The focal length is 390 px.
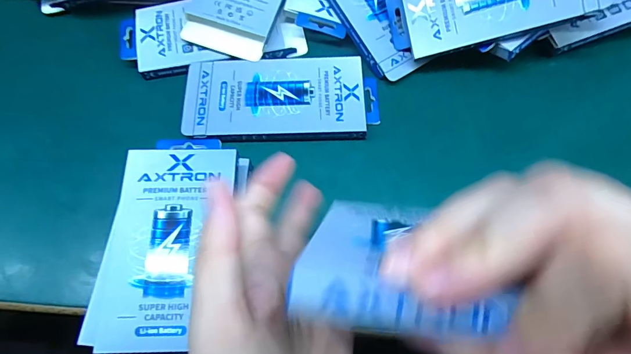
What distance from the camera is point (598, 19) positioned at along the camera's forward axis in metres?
0.355

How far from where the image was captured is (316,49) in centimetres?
37.7

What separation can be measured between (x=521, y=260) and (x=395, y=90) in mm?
270

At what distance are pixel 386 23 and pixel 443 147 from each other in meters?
0.127

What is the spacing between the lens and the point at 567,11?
1.021ft

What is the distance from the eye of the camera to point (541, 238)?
10.2 centimetres

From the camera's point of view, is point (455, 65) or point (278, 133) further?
point (455, 65)

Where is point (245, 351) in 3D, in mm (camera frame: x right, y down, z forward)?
(-24, 61, 134)

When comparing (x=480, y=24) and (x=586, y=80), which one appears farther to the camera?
(x=586, y=80)

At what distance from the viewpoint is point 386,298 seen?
121 mm

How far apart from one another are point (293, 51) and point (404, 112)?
0.391ft

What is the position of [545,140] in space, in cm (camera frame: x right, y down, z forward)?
(20.1, -3.2, 33.8)

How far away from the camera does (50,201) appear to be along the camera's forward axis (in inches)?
20.79

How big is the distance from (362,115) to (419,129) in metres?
0.053

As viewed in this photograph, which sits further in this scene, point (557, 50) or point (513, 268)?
point (557, 50)

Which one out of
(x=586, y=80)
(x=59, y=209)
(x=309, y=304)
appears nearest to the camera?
(x=309, y=304)

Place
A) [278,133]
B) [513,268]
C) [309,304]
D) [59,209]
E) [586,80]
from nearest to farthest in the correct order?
[513,268] → [309,304] → [278,133] → [586,80] → [59,209]

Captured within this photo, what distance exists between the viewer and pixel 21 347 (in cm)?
46.4

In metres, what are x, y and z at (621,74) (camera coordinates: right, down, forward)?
(0.286, -0.096, 0.362)

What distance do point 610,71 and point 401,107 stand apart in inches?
8.06

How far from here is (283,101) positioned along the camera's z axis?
33.5cm

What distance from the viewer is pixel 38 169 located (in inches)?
20.16

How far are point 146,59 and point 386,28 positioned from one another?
22.0cm
